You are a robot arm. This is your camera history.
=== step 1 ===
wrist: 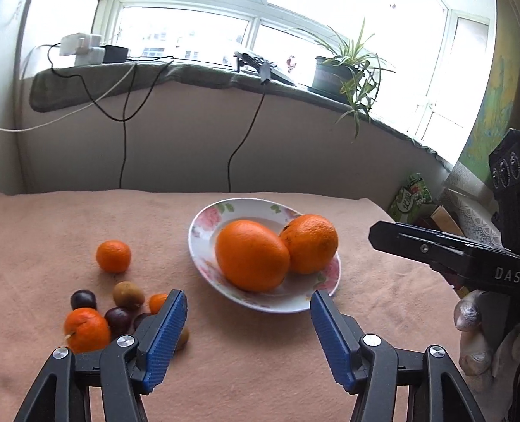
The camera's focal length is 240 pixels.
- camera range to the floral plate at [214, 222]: 28.9 centimeters
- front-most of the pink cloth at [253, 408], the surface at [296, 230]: the pink cloth at [253, 408]
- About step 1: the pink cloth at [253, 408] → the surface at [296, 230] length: 17.6 centimeters
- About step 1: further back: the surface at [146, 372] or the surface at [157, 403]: the surface at [157, 403]
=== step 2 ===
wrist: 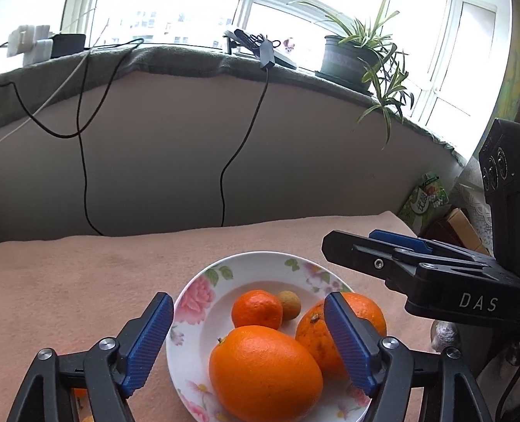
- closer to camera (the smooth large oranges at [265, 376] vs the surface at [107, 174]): the smooth large oranges at [265, 376]
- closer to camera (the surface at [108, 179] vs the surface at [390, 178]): the surface at [108, 179]
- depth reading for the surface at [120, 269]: 19.9 centimeters
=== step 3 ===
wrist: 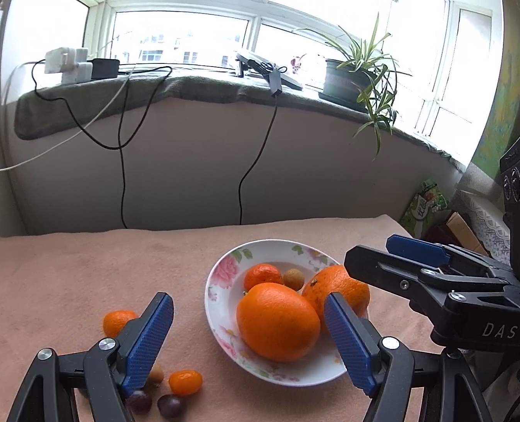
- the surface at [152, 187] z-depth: 41.0 centimeters
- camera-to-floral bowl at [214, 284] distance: 22.4 centimeters
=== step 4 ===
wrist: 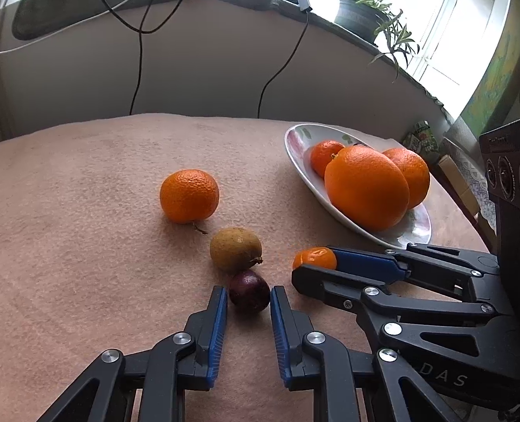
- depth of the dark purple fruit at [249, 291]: 11.3 centimeters
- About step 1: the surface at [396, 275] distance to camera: 32.9 centimeters
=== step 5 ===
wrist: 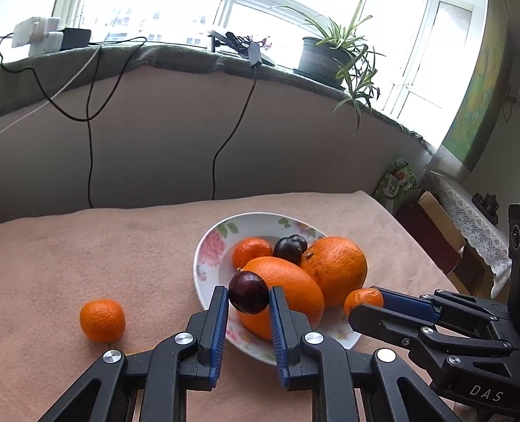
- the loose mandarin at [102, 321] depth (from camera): 12.7 centimeters
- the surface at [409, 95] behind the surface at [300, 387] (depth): 159.6 centimeters
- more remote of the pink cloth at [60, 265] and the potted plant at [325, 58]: the potted plant
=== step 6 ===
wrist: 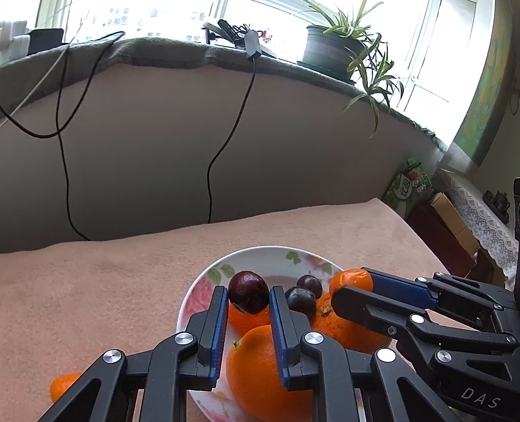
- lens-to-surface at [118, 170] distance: 30.0 centimeters
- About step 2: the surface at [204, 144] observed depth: 35.6 centimeters
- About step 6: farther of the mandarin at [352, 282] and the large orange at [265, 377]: the mandarin
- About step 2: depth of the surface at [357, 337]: 7.3 centimeters
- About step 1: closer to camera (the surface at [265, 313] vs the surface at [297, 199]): the surface at [265, 313]
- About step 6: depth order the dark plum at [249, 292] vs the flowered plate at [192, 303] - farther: the flowered plate
